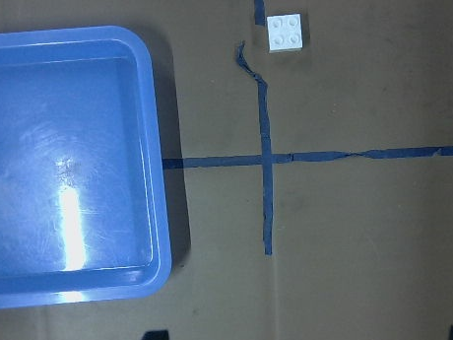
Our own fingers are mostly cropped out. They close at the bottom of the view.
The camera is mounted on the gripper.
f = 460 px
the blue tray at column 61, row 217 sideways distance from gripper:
left 231 millimeters
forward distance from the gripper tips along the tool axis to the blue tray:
311 millimeters
